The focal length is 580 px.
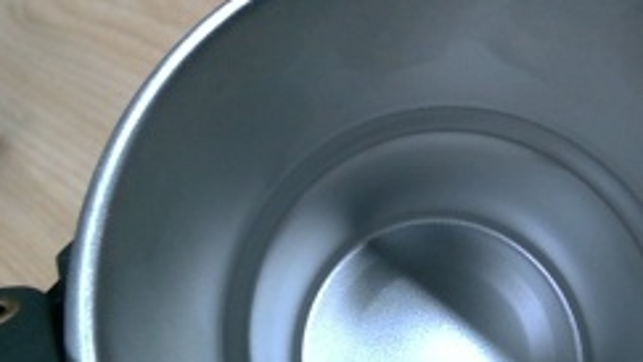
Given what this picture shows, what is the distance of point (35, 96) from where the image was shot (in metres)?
0.271

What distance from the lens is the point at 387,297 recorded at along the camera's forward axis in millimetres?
112

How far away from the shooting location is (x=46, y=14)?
0.300 m

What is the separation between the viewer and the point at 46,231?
0.766ft

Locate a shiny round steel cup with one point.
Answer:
[501, 207]

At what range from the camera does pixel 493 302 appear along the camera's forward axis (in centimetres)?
10.8

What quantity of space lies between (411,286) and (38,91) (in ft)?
0.735

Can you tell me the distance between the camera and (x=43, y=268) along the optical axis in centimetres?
22.5

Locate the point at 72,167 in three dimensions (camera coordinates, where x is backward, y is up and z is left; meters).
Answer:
(-0.246, 0.006, 0.099)

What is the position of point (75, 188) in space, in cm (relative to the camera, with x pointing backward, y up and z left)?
(-24.1, -0.3, 9.6)

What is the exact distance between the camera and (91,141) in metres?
0.252

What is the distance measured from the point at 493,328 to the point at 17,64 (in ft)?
0.857

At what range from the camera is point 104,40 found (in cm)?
28.3
